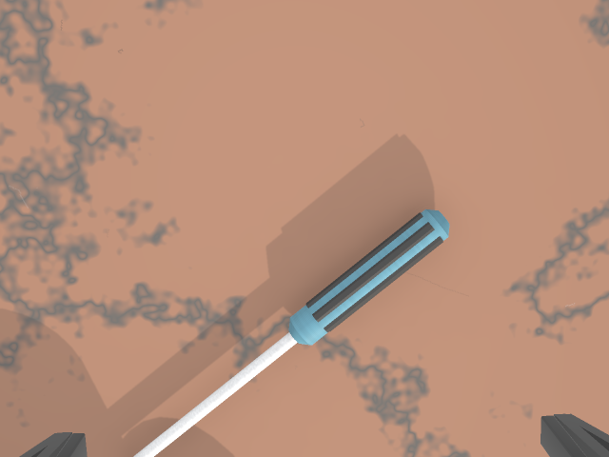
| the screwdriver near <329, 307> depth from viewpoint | 219 mm |
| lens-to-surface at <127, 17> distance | 208 mm |
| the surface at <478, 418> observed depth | 244 mm |
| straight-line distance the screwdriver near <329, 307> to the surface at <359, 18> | 90 mm |
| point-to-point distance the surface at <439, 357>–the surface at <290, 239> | 67 mm |
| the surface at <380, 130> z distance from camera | 220 mm |
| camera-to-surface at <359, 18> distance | 212 mm |
